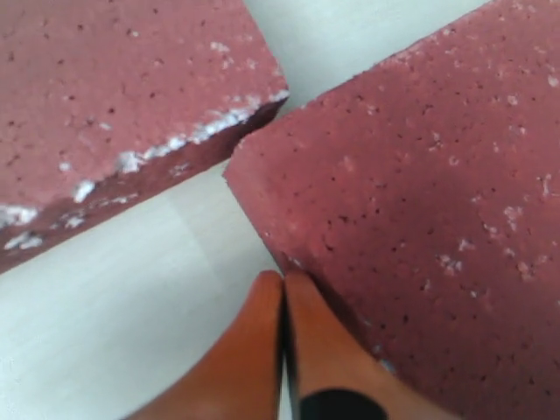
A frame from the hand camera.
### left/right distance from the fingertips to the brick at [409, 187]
Right by 3.4 centimeters

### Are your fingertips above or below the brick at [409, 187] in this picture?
Below

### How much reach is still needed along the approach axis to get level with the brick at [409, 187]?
1.0 centimeters

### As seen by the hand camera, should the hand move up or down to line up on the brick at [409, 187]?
Up

